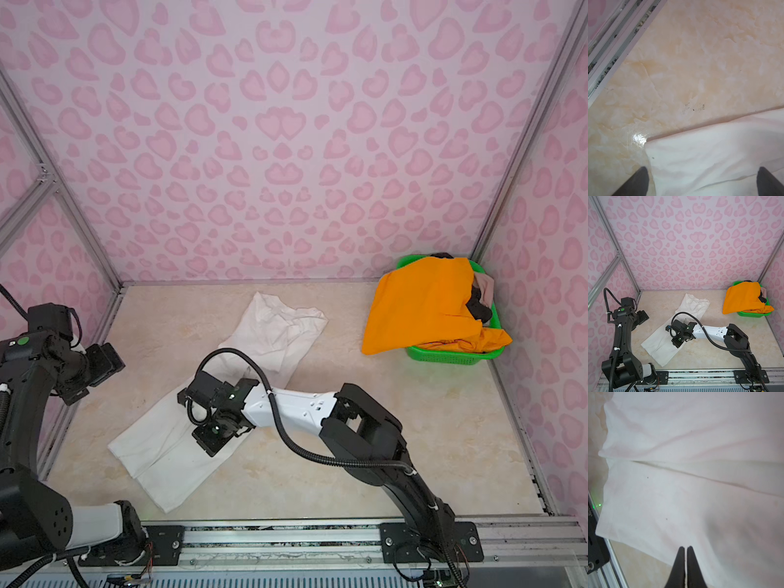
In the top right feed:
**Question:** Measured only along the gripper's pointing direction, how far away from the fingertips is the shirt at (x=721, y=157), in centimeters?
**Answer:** 14.4 centimeters

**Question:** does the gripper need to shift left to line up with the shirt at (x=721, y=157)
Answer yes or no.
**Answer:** No

